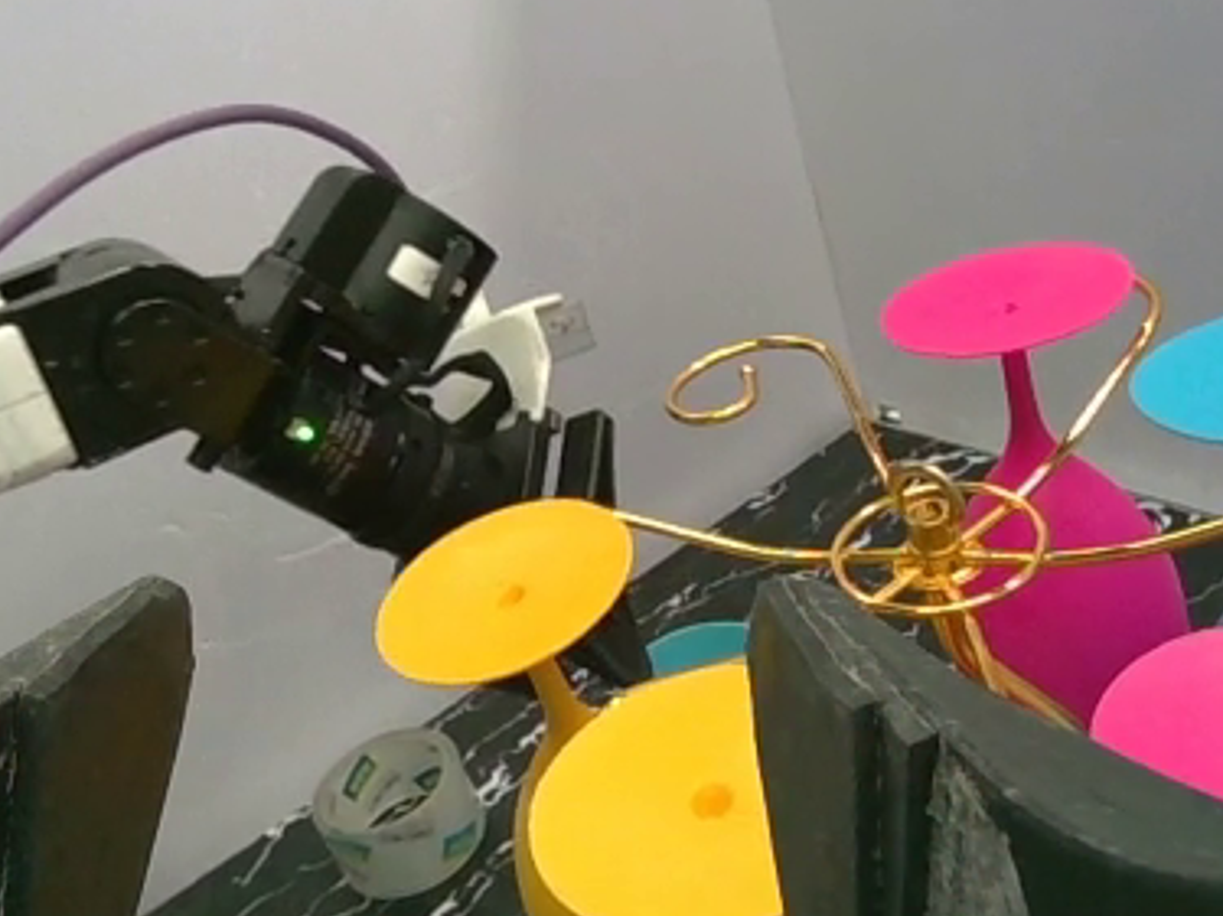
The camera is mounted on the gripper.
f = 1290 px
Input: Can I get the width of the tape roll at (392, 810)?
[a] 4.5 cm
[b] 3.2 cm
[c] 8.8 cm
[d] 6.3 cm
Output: c
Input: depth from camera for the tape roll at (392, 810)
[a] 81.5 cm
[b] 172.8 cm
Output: a
